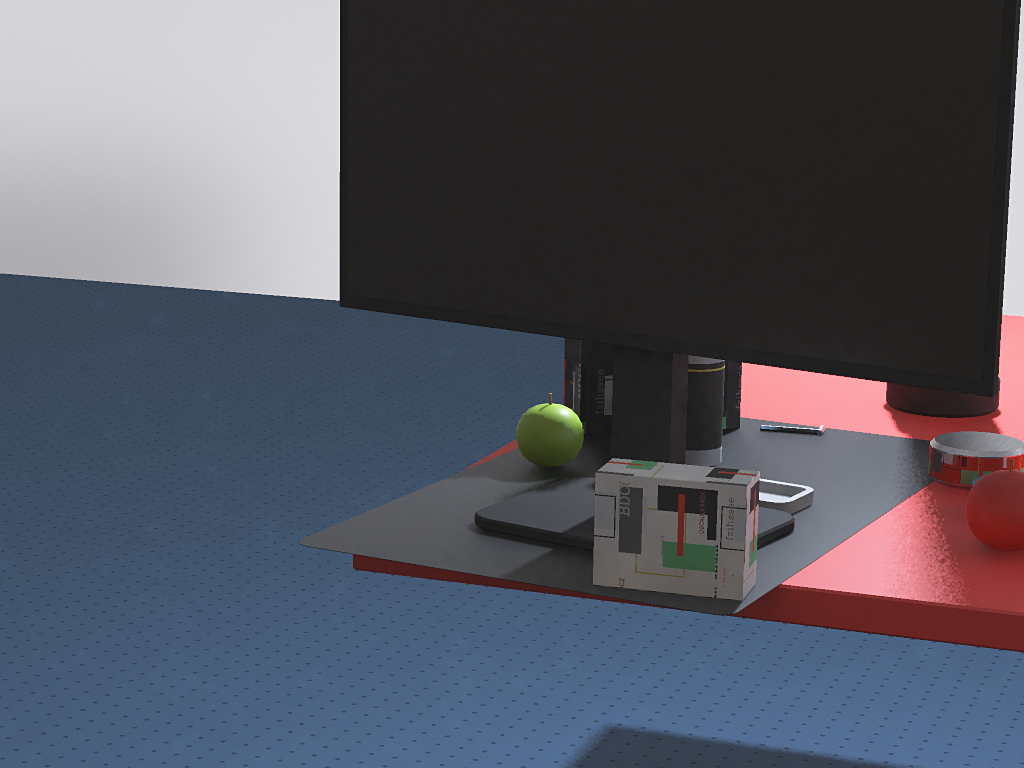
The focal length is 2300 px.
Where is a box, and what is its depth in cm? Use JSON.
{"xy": [676, 528], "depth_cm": 166.1}
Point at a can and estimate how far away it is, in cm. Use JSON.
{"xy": [972, 457], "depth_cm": 197.5}
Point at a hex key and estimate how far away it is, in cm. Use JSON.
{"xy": [793, 429], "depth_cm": 218.9}
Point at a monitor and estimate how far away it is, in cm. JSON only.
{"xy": [685, 193], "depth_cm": 177.1}
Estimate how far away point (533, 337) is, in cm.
645.5
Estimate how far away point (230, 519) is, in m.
4.51
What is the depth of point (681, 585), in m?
1.67
